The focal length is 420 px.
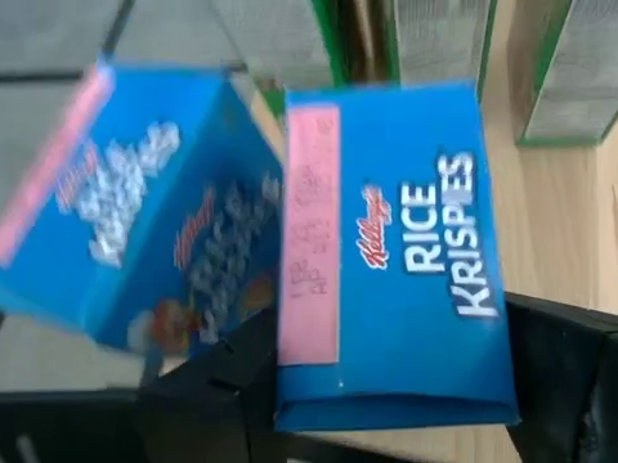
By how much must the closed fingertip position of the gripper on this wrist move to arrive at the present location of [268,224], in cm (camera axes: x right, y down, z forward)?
(-3.4, -2.3, 3.7)

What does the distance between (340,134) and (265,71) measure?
0.387 feet

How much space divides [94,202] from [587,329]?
10.5 cm

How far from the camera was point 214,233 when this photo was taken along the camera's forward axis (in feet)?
0.394

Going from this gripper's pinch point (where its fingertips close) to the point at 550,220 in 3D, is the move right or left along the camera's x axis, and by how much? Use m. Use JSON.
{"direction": "right", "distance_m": 0.096}

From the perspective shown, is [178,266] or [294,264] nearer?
[294,264]

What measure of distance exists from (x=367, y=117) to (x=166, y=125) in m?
0.051

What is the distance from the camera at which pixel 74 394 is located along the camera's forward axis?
3.7 cm

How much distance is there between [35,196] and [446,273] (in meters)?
0.101

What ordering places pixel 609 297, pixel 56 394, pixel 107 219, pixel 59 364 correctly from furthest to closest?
pixel 59 364
pixel 609 297
pixel 107 219
pixel 56 394

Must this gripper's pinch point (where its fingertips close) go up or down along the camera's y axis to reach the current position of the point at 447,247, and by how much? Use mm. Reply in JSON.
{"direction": "up", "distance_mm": 17}

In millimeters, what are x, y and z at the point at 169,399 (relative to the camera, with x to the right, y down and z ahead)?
(-14, 16, 42)

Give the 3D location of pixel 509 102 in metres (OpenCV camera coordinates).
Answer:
(0.111, -0.072, 0.220)

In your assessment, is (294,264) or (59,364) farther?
(59,364)

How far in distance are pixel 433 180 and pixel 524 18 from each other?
0.579 ft

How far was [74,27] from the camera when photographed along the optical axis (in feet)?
6.463

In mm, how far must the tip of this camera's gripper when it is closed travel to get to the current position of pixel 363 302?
34

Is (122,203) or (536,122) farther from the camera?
(536,122)

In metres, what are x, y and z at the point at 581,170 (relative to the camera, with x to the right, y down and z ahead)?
(0.135, -0.030, 0.194)

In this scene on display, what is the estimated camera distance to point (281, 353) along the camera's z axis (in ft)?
0.244

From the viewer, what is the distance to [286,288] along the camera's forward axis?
0.079 metres

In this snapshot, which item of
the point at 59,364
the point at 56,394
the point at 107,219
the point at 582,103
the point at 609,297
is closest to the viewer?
the point at 56,394

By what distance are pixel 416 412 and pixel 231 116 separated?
8.6 cm

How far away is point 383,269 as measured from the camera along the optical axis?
0.078 meters

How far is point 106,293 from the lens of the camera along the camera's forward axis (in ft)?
0.313

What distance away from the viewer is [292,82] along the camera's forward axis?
198 millimetres

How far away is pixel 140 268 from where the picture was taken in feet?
0.329
